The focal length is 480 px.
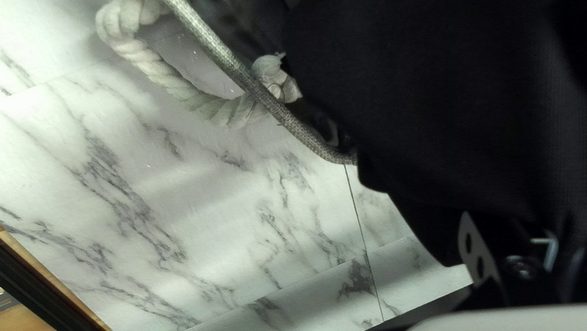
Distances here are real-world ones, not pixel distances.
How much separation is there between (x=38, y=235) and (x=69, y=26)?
18.1cm

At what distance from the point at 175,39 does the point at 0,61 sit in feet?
0.35

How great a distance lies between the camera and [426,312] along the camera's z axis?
0.65 metres

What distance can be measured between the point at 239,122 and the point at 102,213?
16.8cm

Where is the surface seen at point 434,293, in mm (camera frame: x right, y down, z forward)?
(191, 173, 633)

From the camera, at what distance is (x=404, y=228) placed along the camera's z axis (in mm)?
532

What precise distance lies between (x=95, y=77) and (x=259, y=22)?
118mm

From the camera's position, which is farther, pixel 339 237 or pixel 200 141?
pixel 339 237

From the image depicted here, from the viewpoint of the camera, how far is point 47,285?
0.44 meters

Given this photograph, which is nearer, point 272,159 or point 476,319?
point 476,319

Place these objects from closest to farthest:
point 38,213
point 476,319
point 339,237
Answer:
1. point 476,319
2. point 38,213
3. point 339,237

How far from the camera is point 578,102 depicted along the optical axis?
114 mm

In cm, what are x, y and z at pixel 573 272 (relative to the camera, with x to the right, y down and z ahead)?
(7.0, 2.6, 11.5)

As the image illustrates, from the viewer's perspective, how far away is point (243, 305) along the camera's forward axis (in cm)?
53.1

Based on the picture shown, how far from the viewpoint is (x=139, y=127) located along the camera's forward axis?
370mm

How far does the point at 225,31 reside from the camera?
317 mm

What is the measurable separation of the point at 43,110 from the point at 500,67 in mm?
316

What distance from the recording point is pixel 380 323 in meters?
0.64

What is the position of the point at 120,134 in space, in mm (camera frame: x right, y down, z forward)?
(-128, -23, 368)

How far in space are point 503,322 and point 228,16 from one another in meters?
0.28

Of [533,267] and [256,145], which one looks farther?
[256,145]

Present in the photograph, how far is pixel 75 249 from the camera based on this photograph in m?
0.42

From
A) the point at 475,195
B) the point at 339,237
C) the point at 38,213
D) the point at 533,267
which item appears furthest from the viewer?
the point at 339,237
